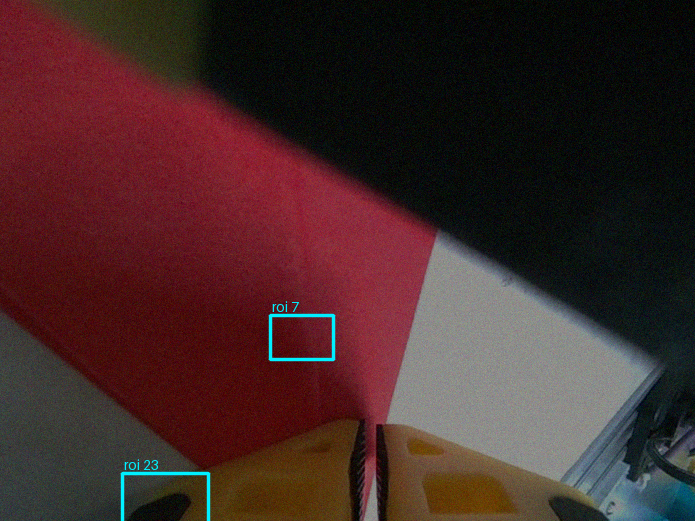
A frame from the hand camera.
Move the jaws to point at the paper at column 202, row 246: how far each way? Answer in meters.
Adjust 0.021 meters to the left and 0.047 meters up.
